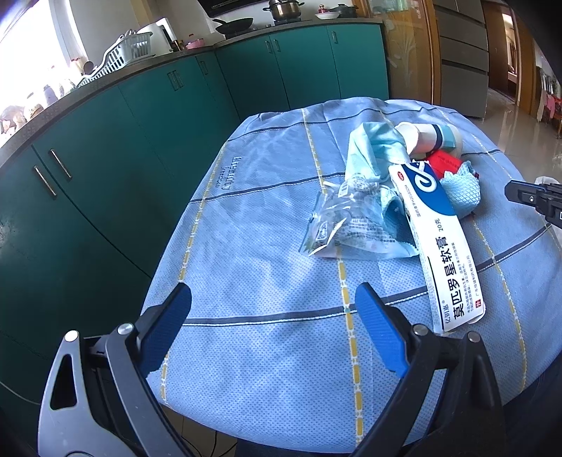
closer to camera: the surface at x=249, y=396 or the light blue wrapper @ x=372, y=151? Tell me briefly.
The surface at x=249, y=396 is the nearer one.
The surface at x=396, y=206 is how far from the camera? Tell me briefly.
It's roughly 14.2 centimetres from the lens.
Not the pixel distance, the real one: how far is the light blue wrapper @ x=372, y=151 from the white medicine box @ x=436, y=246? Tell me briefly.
About 11.0 centimetres, straight-line.
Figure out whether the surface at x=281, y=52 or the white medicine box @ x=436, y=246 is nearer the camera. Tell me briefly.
I'd say the white medicine box @ x=436, y=246.
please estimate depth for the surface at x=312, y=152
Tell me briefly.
It's roughly 29.4 centimetres from the lens.
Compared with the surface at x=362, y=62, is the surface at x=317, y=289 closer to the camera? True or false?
true
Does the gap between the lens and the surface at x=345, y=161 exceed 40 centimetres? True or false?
false
